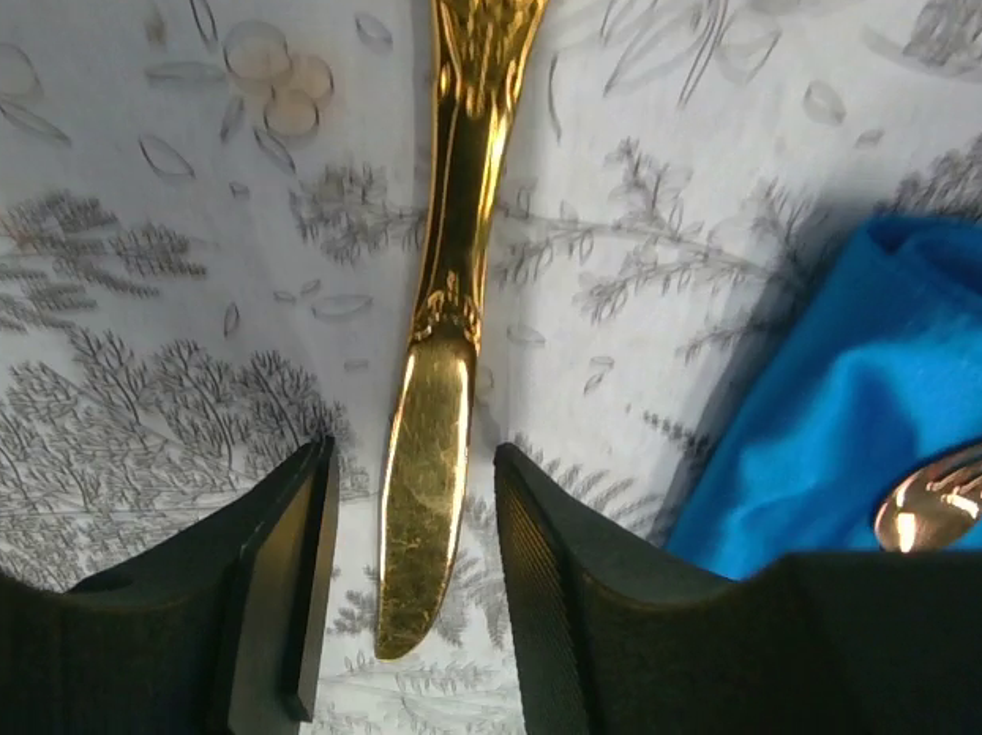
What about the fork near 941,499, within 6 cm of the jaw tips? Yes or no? No
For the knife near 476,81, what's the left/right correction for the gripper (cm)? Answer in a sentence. The TCP must translate sideways to align with the knife near 476,81, by 1.0 cm right.
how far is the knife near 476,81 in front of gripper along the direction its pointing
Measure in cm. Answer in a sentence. Only counting the approach direction, the knife near 476,81 is forward of the fingertip plane by 1.4 cm.
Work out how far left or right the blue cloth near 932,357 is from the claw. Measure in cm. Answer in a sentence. Laterally, the blue cloth near 932,357 lies away from the gripper tips by 8.6 cm right.
